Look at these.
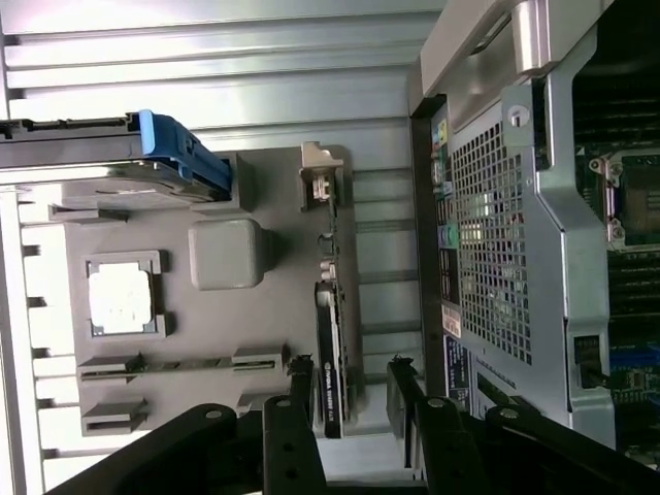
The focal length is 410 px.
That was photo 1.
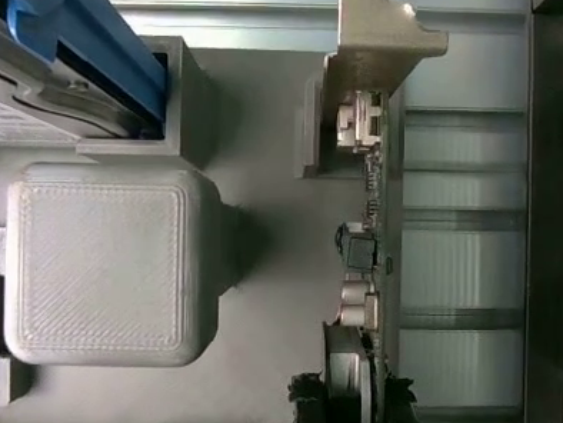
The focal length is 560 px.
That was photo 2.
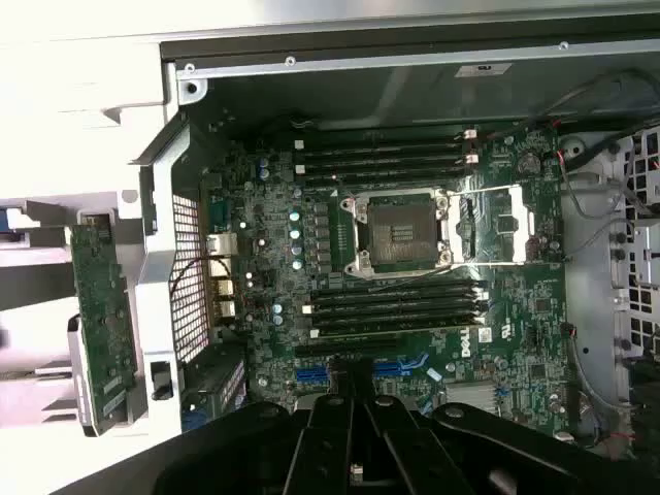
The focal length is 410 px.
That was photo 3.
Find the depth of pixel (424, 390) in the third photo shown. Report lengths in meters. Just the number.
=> 0.359
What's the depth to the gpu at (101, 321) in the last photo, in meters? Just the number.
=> 0.307
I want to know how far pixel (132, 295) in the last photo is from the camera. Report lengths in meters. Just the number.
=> 0.366
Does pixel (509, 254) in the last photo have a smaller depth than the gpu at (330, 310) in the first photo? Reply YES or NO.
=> NO
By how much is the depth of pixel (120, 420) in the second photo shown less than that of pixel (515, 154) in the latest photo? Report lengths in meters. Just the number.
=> 0.137
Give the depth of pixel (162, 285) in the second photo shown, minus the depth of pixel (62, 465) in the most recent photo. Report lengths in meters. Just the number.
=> -0.292
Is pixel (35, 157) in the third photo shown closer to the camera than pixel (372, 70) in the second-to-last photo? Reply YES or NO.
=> NO
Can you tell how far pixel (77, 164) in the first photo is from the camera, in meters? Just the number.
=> 0.156
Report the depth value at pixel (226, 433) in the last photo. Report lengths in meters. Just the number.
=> 0.091
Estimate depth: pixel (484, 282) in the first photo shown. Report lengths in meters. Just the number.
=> 0.222
